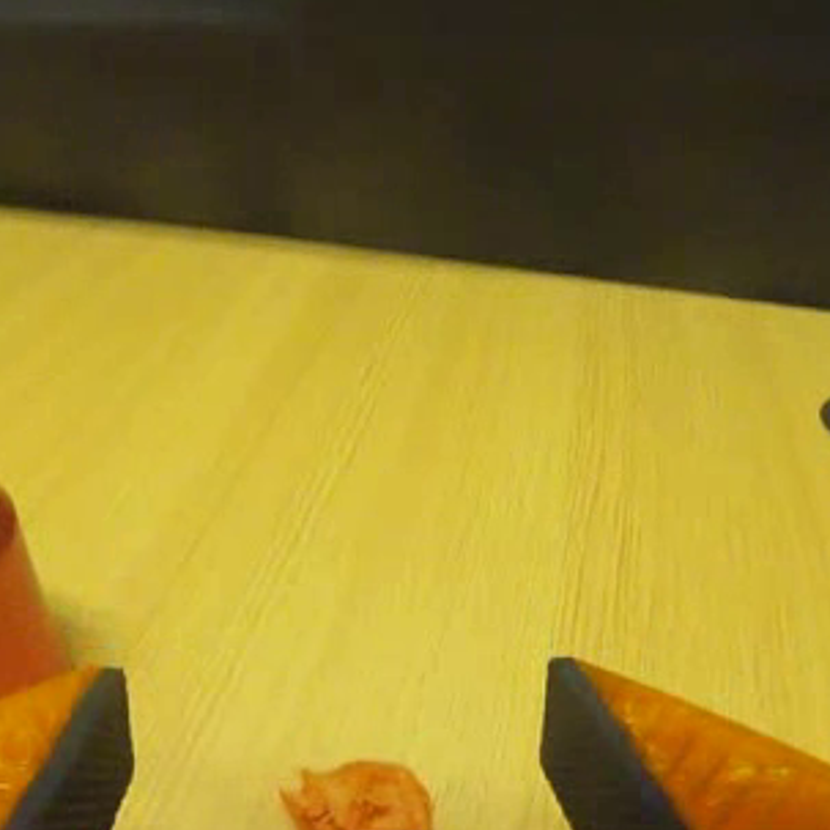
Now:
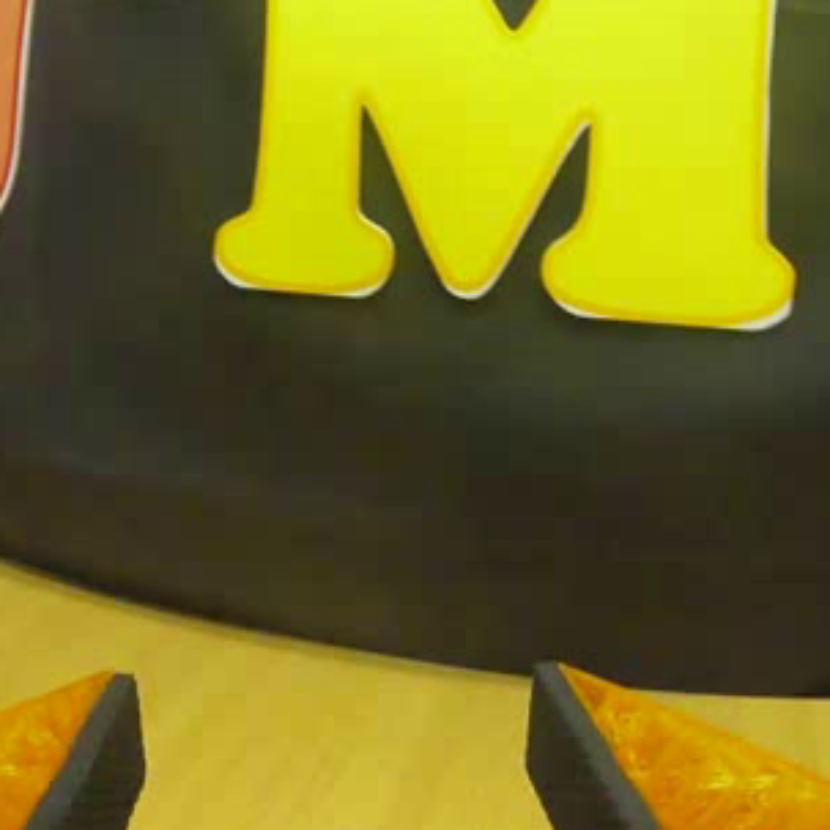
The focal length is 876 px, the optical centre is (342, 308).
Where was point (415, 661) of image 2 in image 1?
[296, 241]
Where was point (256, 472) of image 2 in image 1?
[107, 14]
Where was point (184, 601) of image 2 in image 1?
[53, 196]
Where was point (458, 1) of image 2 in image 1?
out of view
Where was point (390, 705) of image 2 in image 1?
[266, 281]
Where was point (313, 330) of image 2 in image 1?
out of view
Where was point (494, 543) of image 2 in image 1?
[364, 68]
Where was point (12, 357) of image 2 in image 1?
out of view
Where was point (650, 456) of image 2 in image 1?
out of view
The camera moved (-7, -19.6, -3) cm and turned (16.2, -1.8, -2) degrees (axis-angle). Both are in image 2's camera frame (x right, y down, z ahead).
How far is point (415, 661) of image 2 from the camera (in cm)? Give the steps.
Match in image 1: (296, 241)
Lens distortion: too large to triangulate
Depth by eye ≈ 65.1 cm
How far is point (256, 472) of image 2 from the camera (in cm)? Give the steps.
Match in image 1: (107, 14)
Lens distortion: too large to triangulate
Depth by eye ≈ 60.2 cm
